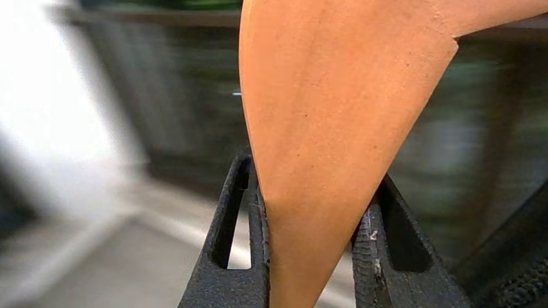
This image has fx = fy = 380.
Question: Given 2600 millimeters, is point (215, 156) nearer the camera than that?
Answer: Yes.

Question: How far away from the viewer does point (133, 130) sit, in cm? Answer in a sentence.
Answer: The estimated depth of point (133, 130) from the camera is 175.2 centimeters.

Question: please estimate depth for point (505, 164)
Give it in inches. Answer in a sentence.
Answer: In camera coordinates, point (505, 164) has a depth of 31.5 inches.

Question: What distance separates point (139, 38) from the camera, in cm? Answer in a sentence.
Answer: In camera coordinates, point (139, 38) has a depth of 129.5 centimeters.

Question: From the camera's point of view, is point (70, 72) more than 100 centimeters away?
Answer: Yes.

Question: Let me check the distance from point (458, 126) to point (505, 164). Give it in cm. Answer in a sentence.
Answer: Point (458, 126) and point (505, 164) are 12.4 centimeters apart.

